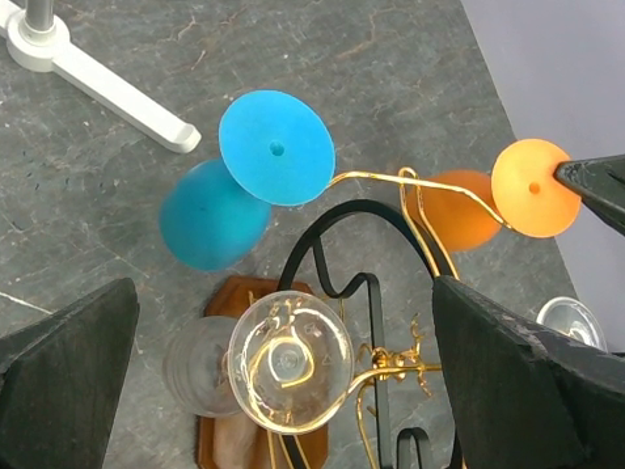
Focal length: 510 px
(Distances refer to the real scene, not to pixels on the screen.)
the point at (262, 17) / the point at (319, 422) distance: 54.3 cm
the point at (345, 168) depth from viewpoint: 64.8 cm
the point at (108, 160) z distance from camera: 51.0 cm
estimated depth of the point at (253, 129): 30.3 cm
the point at (319, 422) camera range: 25.7 cm
range delta the point at (413, 8) minus the point at (172, 241): 37.9 cm
